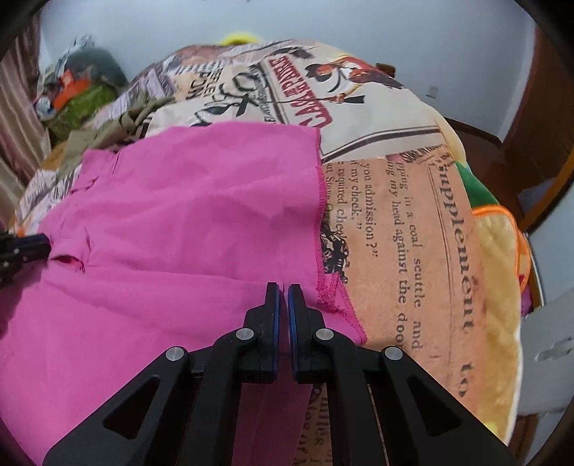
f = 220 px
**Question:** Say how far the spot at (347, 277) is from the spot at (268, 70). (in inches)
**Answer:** 15.0

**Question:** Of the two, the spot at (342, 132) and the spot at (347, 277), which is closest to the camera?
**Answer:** spot at (347, 277)

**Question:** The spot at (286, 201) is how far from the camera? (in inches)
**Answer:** 5.5

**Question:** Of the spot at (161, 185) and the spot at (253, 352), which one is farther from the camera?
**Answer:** spot at (161, 185)

